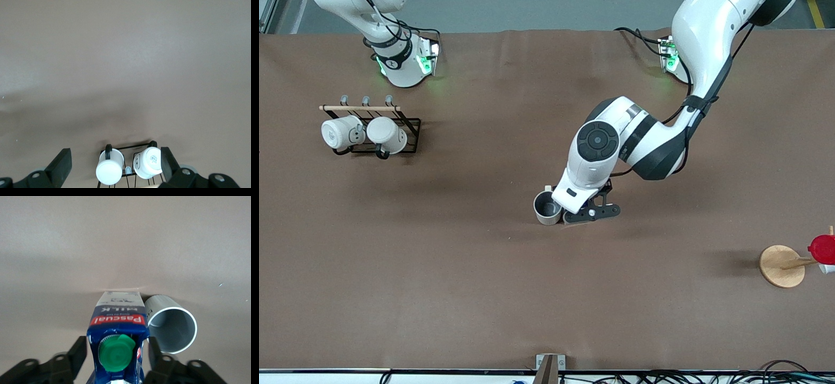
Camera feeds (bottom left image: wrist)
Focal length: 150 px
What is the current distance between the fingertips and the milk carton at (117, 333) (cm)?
2.8 centimetres
